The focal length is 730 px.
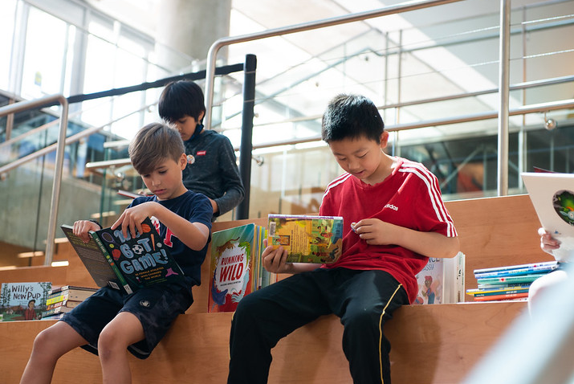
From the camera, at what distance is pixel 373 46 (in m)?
5.99

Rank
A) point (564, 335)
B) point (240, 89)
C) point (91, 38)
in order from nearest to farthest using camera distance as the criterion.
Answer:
1. point (564, 335)
2. point (240, 89)
3. point (91, 38)

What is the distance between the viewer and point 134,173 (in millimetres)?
4540

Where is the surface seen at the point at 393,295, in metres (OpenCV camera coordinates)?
(0.27, 0.26, 1.88)

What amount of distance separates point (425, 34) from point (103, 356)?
23.1ft

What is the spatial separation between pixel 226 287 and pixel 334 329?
0.56 m

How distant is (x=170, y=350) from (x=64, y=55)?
13.5 feet

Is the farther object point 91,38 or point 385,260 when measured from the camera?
point 91,38

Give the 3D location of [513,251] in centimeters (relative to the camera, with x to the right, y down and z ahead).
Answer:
(76, 20, 246)

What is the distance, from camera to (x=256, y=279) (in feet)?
7.93

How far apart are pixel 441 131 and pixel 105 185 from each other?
9.92 ft

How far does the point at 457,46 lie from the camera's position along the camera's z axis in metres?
7.27

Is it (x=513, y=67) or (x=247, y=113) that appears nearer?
(x=247, y=113)

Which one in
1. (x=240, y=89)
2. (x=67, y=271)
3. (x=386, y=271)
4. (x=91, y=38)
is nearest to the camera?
(x=386, y=271)

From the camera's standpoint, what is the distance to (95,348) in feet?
7.54

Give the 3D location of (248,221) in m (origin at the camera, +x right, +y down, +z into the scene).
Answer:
(-0.15, 0.12, 2.89)

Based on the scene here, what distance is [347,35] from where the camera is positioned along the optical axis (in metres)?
10.6

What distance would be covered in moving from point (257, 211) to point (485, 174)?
94.0 inches

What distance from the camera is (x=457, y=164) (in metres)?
6.28

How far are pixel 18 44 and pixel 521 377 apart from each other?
575 centimetres

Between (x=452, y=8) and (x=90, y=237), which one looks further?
(x=452, y=8)

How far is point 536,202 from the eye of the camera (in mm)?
1760

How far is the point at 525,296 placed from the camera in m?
2.06
